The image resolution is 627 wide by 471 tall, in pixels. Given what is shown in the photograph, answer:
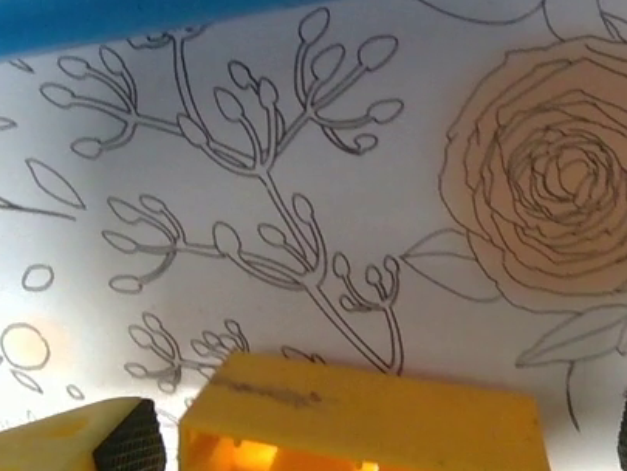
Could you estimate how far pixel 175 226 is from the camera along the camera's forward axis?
10.0 centimetres

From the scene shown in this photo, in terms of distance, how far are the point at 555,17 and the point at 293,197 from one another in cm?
4.6

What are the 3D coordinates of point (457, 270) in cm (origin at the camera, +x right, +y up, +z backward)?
(2.2, -0.5, -9.1)

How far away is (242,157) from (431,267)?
33 millimetres

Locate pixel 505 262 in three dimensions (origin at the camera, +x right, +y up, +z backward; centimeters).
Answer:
(2.9, -0.4, -8.9)

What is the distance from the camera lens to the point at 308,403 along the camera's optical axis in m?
0.09

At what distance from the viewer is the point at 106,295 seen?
106mm

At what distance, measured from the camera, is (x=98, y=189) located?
101mm

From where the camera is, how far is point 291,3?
0.08 metres

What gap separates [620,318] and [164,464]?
7.4 centimetres

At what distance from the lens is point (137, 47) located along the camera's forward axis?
9.2 centimetres

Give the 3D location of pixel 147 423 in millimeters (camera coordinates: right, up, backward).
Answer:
(-24, -27, -94)

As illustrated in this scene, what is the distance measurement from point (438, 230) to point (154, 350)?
53 millimetres

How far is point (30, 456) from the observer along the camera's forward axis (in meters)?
0.08

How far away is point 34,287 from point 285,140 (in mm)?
52

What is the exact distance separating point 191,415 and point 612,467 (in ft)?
0.22

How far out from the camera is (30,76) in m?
0.10

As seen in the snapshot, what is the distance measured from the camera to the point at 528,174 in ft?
0.28
